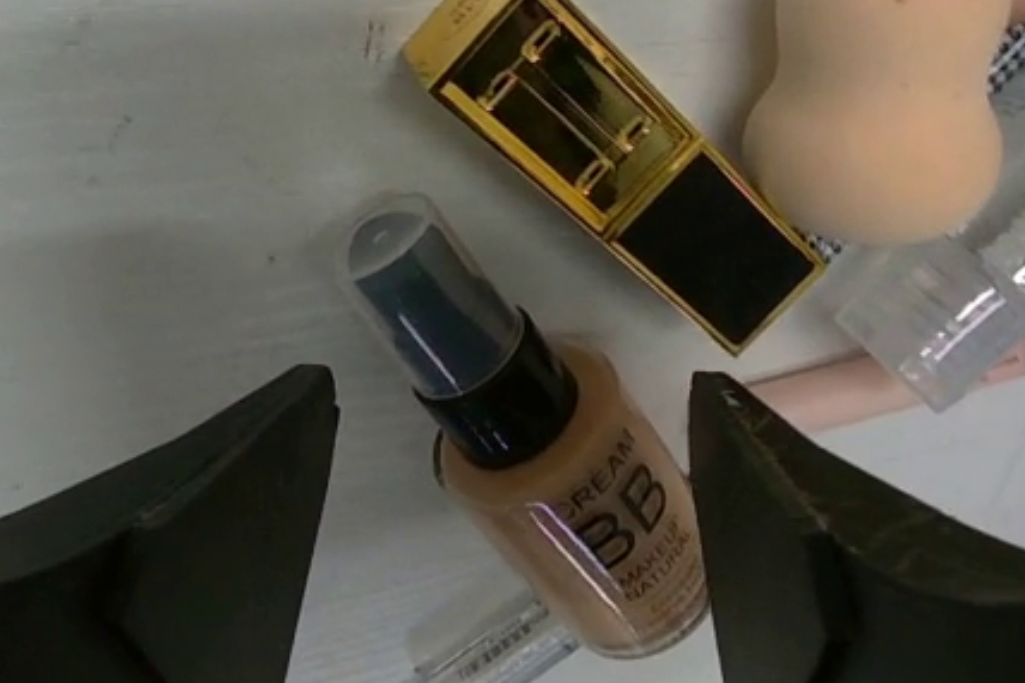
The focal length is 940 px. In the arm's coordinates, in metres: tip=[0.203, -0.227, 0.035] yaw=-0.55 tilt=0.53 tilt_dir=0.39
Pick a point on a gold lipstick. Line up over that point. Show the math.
Gold lipstick: at (607, 176)
Spot straight below the gripper: (506, 390)
Gap right in the image ≈ 0.017 m
Gap up in the image ≈ 0.033 m
Image right, in the arm's axes = (cos(yaw), sin(yaw)) = (cos(-0.55), sin(-0.55)) = (0.853, -0.523)
Image up, in the arm's axes = (-sin(yaw), cos(yaw)) = (0.523, 0.853)
Move = gap right × image right + gap up × image up = 0.017 × (0.853, -0.523) + 0.033 × (0.523, 0.853) = (0.032, 0.019) m
New position = tip + move = (0.203, -0.227) + (0.032, 0.019) = (0.235, -0.208) m
Distance to move = √(0.032² + 0.019²) = 0.037 m
Lined up to begin with (within 0.02 m)? 0.037 ≥ 0.02, so no
